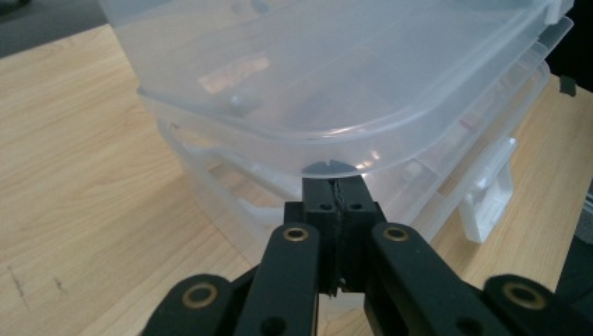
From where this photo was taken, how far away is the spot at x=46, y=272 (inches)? 9.2
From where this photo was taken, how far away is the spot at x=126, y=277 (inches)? 9.3
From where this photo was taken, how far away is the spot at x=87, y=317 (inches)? 8.6
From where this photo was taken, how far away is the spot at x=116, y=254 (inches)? 9.7
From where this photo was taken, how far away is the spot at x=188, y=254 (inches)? 9.9
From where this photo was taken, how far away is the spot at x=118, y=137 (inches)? 12.2
